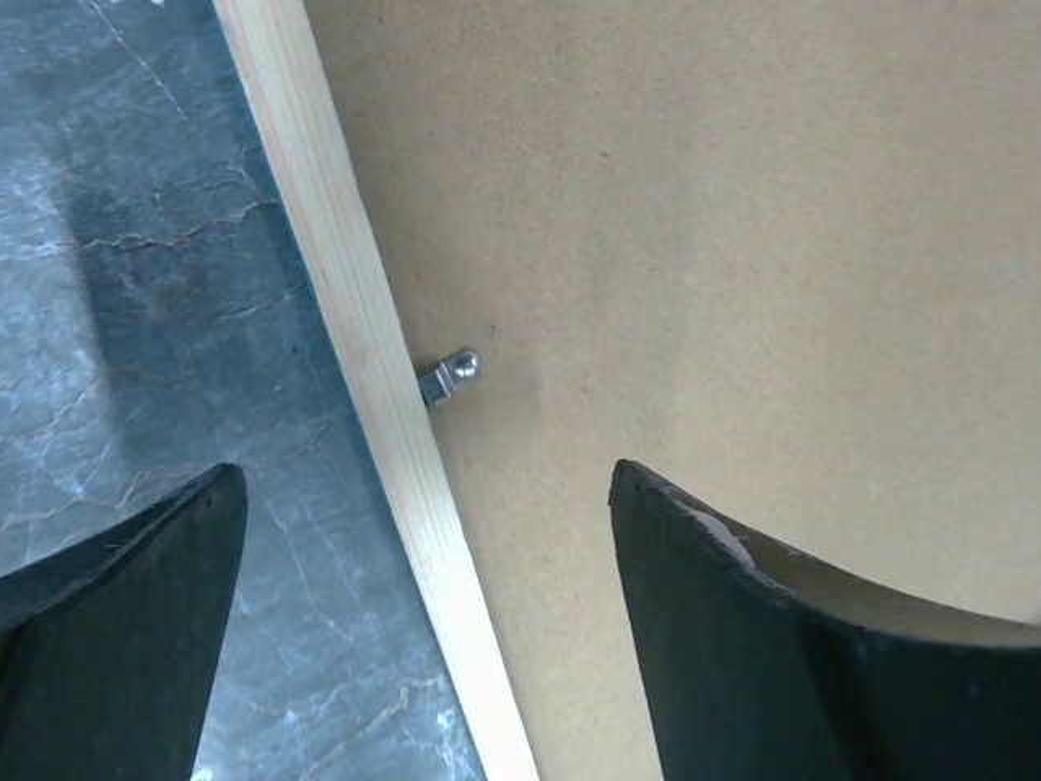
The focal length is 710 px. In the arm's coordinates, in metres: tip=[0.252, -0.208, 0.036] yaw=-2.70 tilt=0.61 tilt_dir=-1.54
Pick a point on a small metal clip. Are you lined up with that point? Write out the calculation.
Small metal clip: pixel (456, 373)
Where the gripper would land if lowered vertically: (401, 438)
Offset right in the image ≈ 0.015 m
Offset up in the image ≈ 0.015 m
Image right, in the arm's axes = (cos(yaw), sin(yaw)) = (cos(-2.70), sin(-2.70)) = (-0.904, -0.427)
Image up, in the arm's axes = (-sin(yaw), cos(yaw)) = (0.427, -0.904)
Move = offset right × image right + offset up × image up = 0.015 × (-0.904, -0.427) + 0.015 × (0.427, -0.904) = (-0.007, -0.020) m
Goal = tip + move = (0.252, -0.208) + (-0.007, -0.020) = (0.245, -0.228) m
Length of the move = √((-0.007)² + (-0.020)²) = 0.021 m
Lined up (within 0.02 m)? 0.021 ≥ 0.02, so no
